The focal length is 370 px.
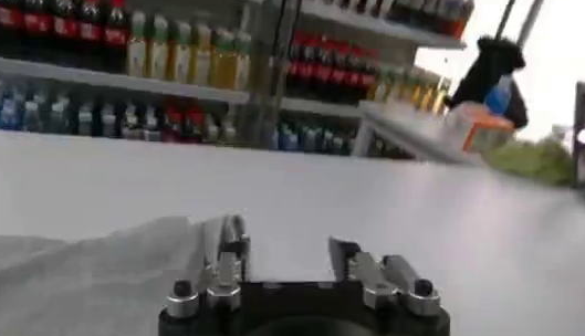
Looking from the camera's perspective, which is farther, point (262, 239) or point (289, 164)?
point (289, 164)

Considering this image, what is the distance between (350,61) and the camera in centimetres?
148.6

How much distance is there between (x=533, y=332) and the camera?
13.79 inches

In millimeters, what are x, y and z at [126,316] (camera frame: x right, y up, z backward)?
(-113, -101, -242)

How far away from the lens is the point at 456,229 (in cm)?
51.6

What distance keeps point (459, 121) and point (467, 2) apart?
85.9cm

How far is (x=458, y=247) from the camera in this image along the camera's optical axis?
1.539ft

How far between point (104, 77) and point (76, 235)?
3.178ft

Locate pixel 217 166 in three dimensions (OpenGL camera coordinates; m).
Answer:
(-0.107, 0.003, -0.510)

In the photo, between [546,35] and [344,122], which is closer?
[344,122]

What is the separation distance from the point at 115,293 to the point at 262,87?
42.42 inches

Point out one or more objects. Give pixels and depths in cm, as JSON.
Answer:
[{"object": "grey shirt", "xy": [37, 282], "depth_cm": 24.7}]

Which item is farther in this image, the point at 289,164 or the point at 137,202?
the point at 289,164

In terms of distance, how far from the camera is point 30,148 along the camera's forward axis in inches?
16.62

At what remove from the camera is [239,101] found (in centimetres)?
134.0

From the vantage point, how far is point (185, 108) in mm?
1370

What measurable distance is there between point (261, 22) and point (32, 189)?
1.081 metres

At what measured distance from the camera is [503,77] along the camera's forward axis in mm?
1176
